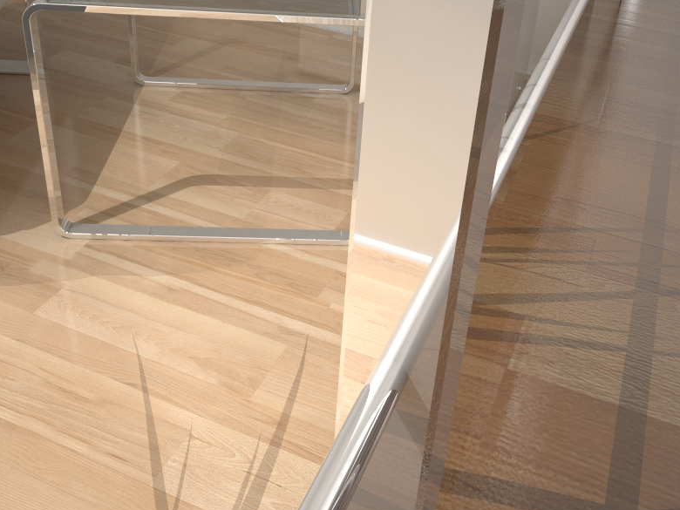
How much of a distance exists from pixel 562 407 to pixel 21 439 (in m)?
0.71

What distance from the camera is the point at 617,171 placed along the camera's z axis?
533 mm

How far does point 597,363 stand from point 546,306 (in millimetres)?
44

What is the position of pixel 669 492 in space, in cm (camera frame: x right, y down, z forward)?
(14, 10, 33)

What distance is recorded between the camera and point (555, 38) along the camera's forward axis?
1.34 ft

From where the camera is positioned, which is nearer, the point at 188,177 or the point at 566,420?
the point at 566,420

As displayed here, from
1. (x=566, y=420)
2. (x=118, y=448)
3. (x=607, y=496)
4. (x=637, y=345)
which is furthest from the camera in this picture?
(x=118, y=448)

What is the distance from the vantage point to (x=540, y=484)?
0.33m

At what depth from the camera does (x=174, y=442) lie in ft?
2.96

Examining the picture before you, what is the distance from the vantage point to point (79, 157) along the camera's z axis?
4.44 ft

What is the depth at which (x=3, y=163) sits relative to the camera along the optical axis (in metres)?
1.32

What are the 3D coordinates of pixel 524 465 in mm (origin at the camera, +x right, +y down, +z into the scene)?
(78, 87, 340)

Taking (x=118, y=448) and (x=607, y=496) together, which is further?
(x=118, y=448)

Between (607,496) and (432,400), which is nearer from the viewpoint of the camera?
(432,400)

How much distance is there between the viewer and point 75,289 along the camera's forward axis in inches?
42.8

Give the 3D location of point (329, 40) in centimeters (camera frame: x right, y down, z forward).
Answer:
(-3, -53, 183)

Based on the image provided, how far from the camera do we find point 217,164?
136 cm

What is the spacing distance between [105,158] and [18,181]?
0.15m

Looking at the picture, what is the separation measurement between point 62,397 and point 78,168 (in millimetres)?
504

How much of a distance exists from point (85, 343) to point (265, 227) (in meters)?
0.33

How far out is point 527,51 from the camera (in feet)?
4.83

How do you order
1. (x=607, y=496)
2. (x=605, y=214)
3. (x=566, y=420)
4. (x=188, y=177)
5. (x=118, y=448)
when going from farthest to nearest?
(x=188, y=177) > (x=118, y=448) > (x=605, y=214) > (x=566, y=420) > (x=607, y=496)

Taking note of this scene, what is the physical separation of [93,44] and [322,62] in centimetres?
53
